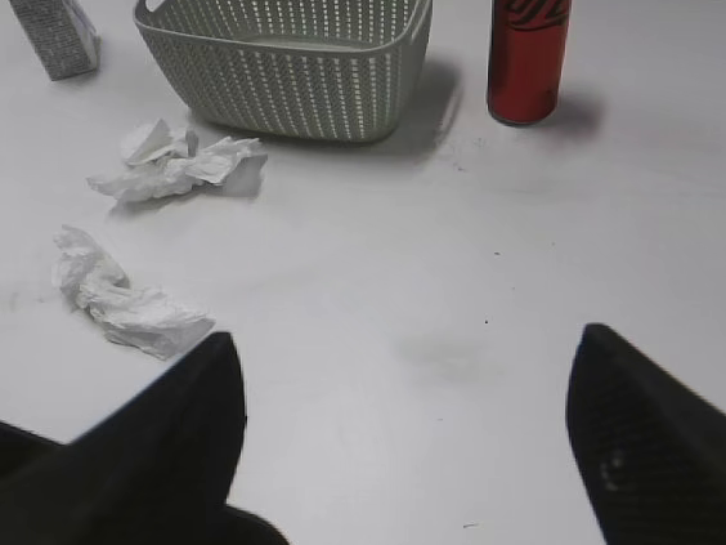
In the end effector's own frame, reaching the basket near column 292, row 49 takes a move of 7 cm to the left, 2 cm up and 31 cm forward.
